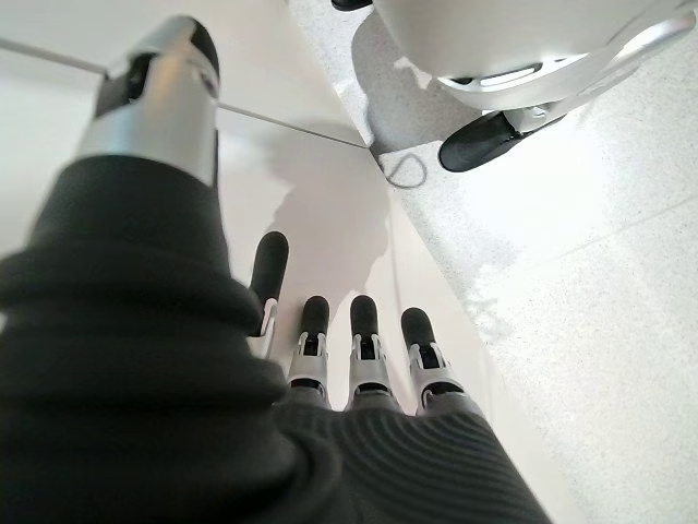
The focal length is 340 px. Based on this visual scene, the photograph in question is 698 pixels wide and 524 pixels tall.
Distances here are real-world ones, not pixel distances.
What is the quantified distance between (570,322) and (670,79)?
362 millimetres

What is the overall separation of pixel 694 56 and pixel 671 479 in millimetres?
623

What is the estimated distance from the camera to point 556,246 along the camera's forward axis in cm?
54.3

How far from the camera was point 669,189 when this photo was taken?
48.4 centimetres

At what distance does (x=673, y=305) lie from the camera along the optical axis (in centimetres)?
50.4

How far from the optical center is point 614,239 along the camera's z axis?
0.515 metres

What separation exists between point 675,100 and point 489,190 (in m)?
0.245

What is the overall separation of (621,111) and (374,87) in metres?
0.363

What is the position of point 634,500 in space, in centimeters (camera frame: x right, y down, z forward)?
(50.1, 42.0, 56.5)

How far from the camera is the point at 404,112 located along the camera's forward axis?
613 mm

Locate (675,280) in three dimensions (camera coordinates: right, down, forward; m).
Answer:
(0.497, 0.054, 0.498)

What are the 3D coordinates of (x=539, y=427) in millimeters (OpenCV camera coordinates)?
(364, 316, 598)

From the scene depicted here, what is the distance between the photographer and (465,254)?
23.31 inches

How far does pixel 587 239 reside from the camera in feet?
1.729

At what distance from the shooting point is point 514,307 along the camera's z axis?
579mm

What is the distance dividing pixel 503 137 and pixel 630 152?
17.3 cm

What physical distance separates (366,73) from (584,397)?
0.655m

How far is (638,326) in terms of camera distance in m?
0.523
